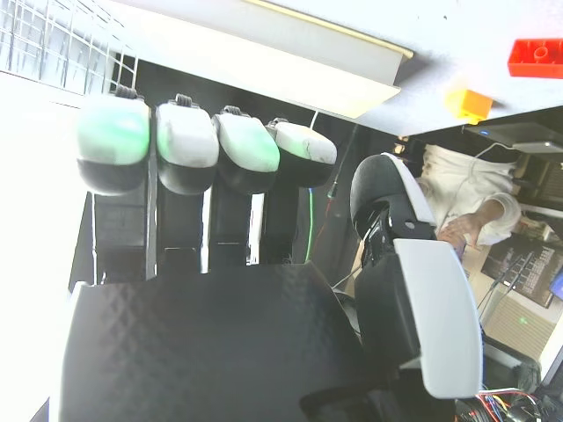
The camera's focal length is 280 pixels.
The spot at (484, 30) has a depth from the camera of 16.4 centimeters.
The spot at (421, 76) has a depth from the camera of 25.9 centimeters.
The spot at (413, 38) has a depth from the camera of 19.9 centimeters.
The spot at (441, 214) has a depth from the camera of 128.8 centimeters.
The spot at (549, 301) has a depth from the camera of 146.5 centimeters.
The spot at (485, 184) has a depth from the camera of 118.4 centimeters.
